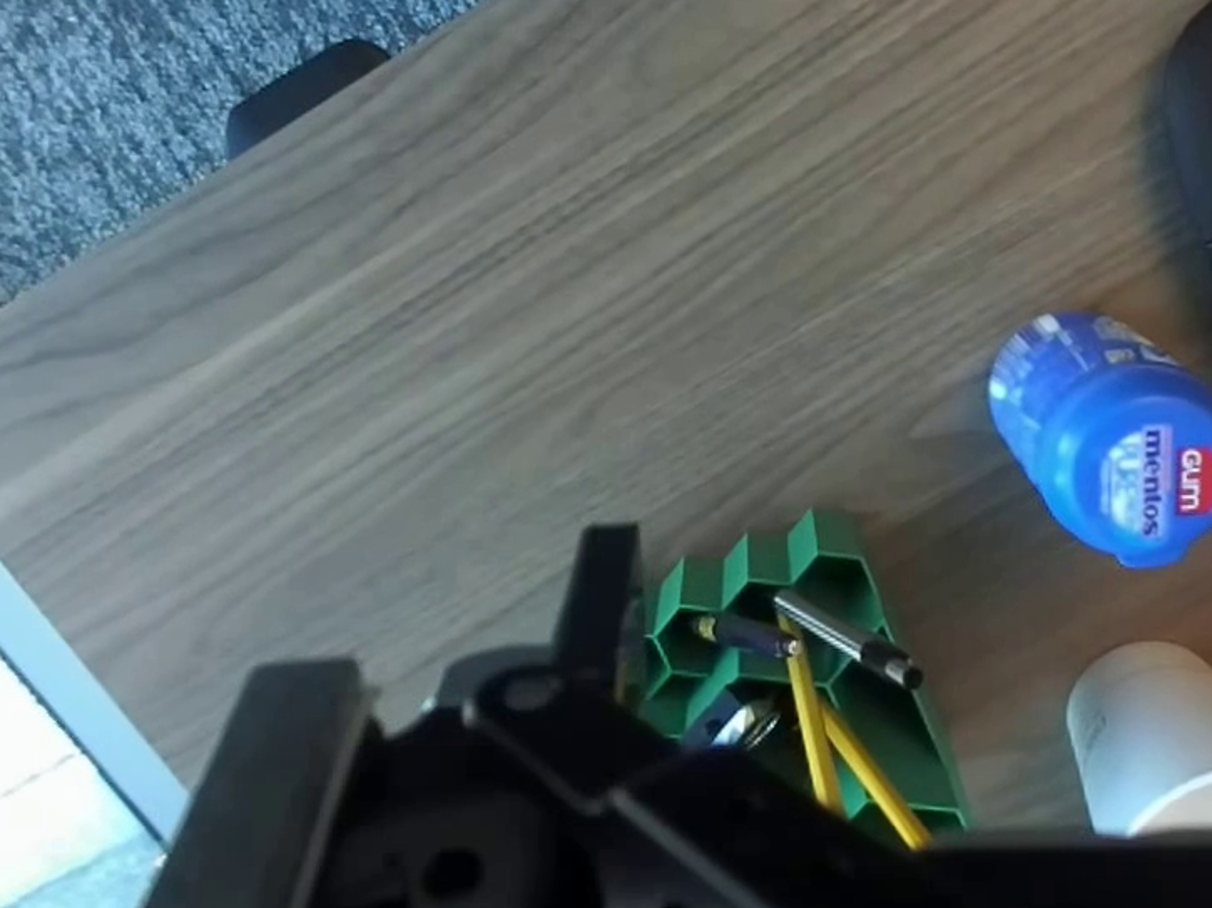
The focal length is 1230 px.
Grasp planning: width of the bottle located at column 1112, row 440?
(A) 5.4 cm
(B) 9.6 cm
(A)
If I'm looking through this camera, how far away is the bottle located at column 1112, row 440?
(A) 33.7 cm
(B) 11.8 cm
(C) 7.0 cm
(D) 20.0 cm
(A)
